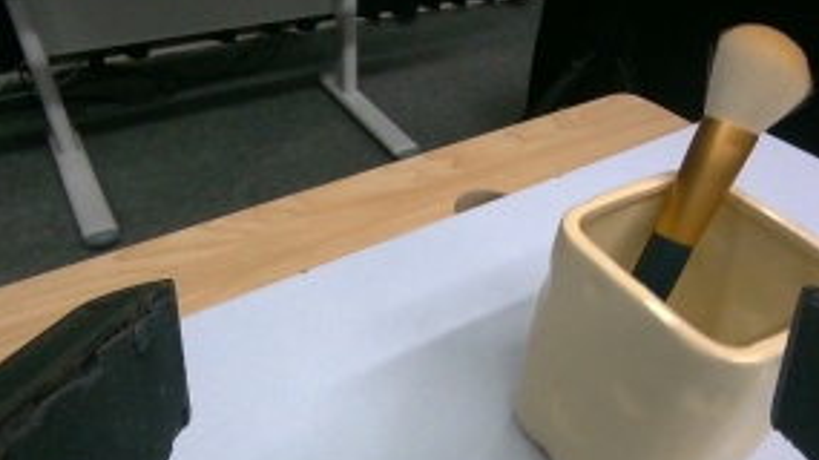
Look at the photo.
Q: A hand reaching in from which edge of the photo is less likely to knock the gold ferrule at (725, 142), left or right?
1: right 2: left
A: 2
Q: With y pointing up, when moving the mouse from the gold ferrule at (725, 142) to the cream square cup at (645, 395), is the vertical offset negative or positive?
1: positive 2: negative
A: 2
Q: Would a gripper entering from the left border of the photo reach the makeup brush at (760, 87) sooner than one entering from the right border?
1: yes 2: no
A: 2
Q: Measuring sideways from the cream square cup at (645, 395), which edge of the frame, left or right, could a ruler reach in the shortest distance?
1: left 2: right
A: 2
